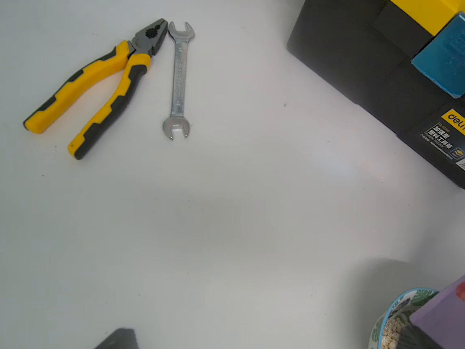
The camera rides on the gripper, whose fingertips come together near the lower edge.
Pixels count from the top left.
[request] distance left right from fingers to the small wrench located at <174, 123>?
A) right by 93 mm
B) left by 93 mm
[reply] B
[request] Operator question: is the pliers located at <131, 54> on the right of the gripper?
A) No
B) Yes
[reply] A
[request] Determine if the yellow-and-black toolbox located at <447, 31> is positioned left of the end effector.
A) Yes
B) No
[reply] B
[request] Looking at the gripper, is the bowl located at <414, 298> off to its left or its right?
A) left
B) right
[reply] B
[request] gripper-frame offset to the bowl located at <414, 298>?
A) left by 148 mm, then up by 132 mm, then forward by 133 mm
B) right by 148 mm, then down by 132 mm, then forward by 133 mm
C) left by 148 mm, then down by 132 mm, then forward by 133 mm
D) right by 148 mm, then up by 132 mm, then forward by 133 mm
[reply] B
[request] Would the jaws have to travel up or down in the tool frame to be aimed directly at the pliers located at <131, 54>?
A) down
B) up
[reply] B
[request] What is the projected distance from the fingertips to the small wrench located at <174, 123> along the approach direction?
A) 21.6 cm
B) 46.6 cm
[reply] A
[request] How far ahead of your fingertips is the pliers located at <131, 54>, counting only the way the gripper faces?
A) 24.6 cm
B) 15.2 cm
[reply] A
